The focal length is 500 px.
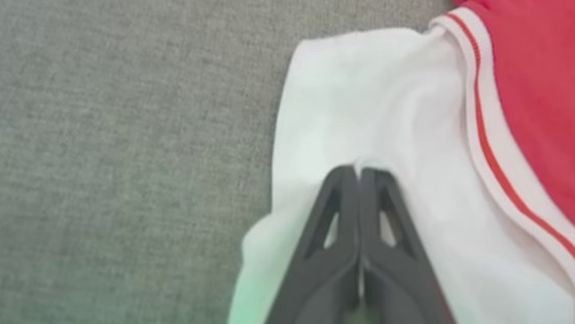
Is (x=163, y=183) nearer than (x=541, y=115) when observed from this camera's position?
Yes

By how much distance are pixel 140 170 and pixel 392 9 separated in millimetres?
108

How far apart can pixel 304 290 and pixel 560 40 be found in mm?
180

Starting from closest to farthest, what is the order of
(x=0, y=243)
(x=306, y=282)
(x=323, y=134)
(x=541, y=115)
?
(x=306, y=282) → (x=0, y=243) → (x=323, y=134) → (x=541, y=115)

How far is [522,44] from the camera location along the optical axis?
18.8 centimetres

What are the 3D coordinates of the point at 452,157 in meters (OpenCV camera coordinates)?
(0.050, -0.001, 0.149)

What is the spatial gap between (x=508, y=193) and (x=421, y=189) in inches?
1.06

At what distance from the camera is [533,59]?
18.5 cm

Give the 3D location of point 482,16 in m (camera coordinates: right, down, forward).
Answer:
(0.078, -0.058, 0.190)

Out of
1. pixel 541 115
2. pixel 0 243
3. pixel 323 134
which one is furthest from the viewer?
pixel 541 115

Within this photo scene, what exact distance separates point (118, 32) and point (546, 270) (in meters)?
0.141

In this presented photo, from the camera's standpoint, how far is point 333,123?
149 millimetres

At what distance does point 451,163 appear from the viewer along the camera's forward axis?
0.487ft

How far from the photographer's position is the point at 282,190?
13.7 centimetres

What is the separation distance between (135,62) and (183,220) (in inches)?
2.01

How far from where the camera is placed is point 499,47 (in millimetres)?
183

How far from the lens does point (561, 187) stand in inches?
6.09

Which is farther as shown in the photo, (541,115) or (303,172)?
(541,115)

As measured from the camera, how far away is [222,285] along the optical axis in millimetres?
129

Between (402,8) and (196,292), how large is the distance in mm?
126

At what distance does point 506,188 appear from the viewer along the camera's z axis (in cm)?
14.2

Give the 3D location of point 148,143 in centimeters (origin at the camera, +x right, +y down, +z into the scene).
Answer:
(-3.6, -0.5, 14.3)

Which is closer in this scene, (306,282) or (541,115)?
(306,282)
